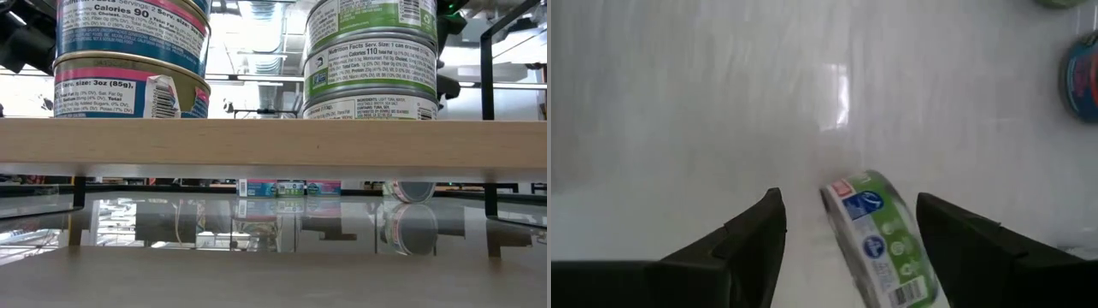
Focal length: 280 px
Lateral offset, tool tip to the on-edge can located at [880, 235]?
right 16 millimeters

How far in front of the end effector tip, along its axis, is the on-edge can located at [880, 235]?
around 23 millimeters

